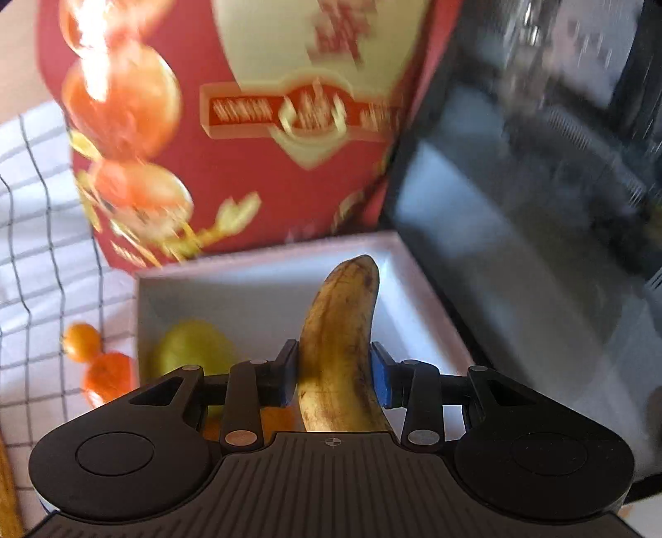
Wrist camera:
Q1. Is point (192, 28) set back farther from the camera than point (415, 41)? (yes/no)
A1. No

Q2. What's the camera's distance to point (456, 521) in meters? Number only.
A2. 0.036

Q3. So how far away from us is point (281, 70) in this picture in meters? Number only.
A3. 0.131

Q4. Point (399, 228) — depth in meters? Number only.
A4. 0.304

